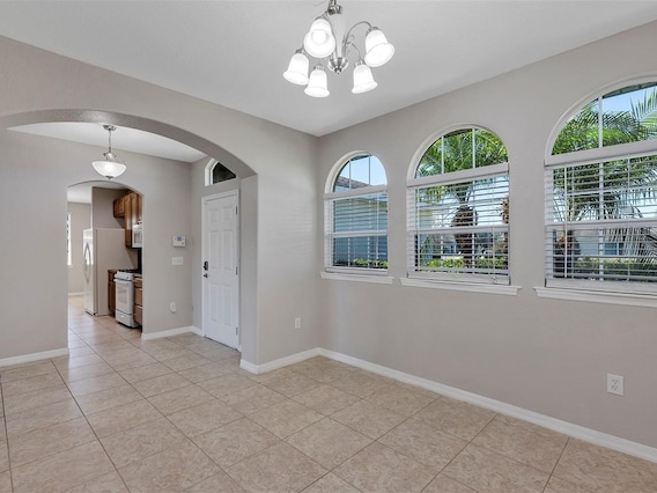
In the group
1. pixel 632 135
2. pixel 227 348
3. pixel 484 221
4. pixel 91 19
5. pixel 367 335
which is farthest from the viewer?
pixel 227 348

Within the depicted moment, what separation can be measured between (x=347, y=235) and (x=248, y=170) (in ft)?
4.36

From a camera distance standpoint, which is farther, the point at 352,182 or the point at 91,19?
the point at 352,182

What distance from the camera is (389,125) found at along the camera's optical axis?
3.56 metres

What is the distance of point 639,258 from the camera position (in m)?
2.32

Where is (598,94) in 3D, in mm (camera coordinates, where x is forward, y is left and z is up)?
(2465, -1847, 1045)

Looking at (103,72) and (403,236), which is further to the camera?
(403,236)

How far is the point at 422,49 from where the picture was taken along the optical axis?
243 cm

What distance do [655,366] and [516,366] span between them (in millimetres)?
787

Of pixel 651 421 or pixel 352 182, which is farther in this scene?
pixel 352 182

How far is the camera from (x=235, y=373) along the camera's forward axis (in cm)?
361

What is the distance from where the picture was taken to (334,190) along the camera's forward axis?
13.8 feet

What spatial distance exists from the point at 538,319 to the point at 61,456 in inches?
134

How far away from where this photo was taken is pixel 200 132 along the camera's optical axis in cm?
309

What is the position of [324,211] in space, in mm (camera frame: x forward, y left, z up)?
(4190, 59, 428)

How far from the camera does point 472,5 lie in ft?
6.60

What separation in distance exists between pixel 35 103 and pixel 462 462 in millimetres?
3628

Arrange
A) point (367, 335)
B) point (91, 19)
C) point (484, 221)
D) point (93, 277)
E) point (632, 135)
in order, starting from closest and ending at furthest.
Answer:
point (91, 19) → point (632, 135) → point (484, 221) → point (367, 335) → point (93, 277)

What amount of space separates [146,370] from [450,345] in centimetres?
312

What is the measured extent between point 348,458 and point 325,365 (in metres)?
1.68

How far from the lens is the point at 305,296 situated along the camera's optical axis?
162 inches

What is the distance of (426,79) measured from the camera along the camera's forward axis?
2.86 m

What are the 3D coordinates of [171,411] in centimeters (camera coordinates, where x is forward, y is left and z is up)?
(275, 128, -134)
